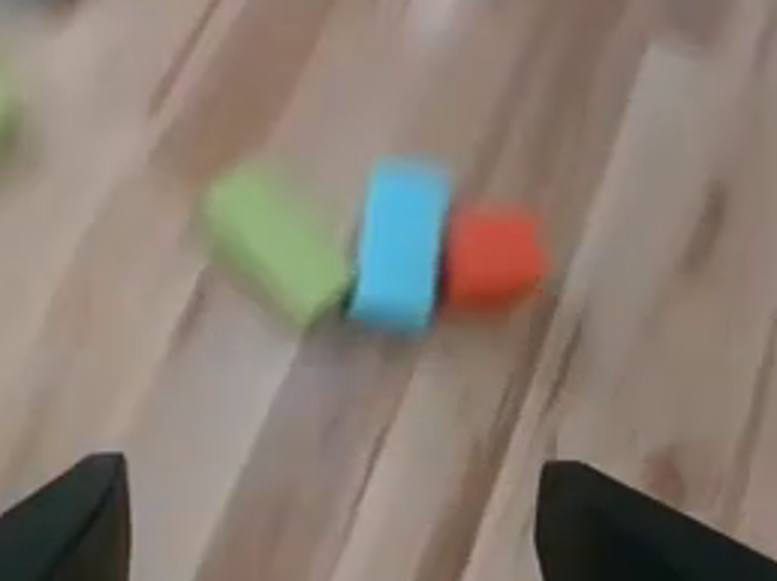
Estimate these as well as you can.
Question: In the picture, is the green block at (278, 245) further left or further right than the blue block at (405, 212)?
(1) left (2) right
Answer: 1

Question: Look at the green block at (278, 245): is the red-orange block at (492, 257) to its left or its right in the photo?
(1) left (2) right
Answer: 2

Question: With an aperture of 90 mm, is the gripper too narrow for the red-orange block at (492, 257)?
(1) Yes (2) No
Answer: 2

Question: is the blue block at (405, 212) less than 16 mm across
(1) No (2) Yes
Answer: 1

